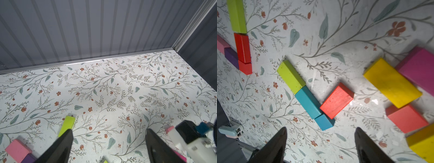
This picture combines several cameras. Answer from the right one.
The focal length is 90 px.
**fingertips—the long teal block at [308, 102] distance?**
88 mm

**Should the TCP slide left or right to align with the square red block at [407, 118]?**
Right

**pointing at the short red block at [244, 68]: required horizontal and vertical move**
199 mm to the left and 8 mm up

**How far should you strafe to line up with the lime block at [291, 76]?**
60 mm to the left

